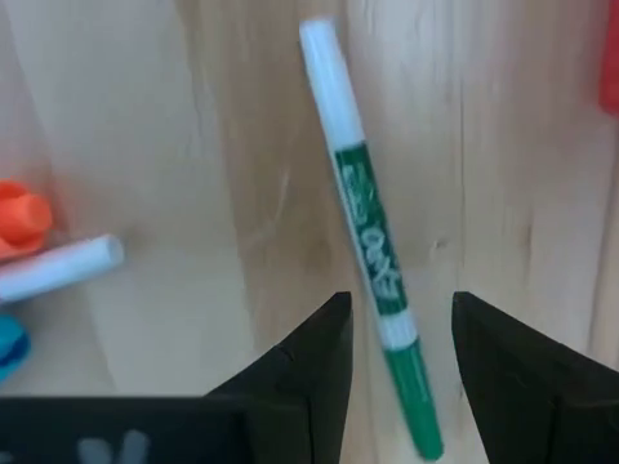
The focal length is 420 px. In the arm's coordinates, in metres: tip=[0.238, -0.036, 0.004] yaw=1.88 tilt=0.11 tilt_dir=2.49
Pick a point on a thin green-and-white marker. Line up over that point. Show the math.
Thin green-and-white marker: at (368, 245)
Going straight down, the gripper lands at: (396, 290)
Offset right in the image ≈ -0.008 m
Offset up in the image ≈ 0.013 m
Image right, in the arm's axes = (cos(yaw), sin(yaw)) = (cos(1.88), sin(1.88)) = (-0.304, 0.953)
Image up, in the arm's axes = (-sin(yaw), cos(yaw)) = (-0.953, -0.304)
Move = offset right × image right + offset up × image up = -0.008 × (-0.304, 0.953) + 0.013 × (-0.953, -0.304) = (-0.010, -0.012) m
New position = tip + move = (0.238, -0.036) + (-0.010, -0.012) = (0.228, -0.048) m
Length of the move = √((-0.010)² + (-0.012)²) = 0.016 m
Lined up before the move (within 0.02 m)? 0.016 < 0.02, so yes
